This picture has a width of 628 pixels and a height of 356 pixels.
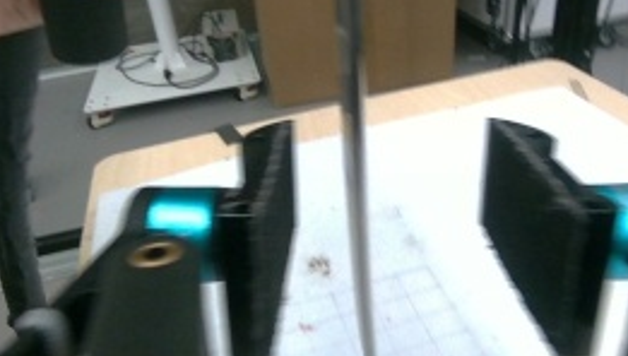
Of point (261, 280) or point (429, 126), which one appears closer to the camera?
point (261, 280)

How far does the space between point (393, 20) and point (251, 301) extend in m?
1.98

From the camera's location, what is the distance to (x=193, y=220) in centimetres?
8.5

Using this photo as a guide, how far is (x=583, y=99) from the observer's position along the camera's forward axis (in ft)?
1.82

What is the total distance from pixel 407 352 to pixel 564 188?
256mm

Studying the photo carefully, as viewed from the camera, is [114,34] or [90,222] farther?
[90,222]

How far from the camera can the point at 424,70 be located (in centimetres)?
209.6

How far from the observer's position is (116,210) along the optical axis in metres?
0.48

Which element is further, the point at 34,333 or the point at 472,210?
the point at 472,210

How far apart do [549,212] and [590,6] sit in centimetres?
149.4

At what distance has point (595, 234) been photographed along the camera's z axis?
0.08 metres

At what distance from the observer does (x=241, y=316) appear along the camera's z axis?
88 millimetres

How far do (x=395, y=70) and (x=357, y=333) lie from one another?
1.83 m

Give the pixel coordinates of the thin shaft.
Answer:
(352, 155)

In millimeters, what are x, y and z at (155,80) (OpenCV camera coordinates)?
(-695, -432, 2307)

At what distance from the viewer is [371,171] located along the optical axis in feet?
1.58

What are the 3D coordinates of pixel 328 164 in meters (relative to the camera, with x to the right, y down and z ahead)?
(0.015, -0.013, 0.502)

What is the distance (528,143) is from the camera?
0.341 feet
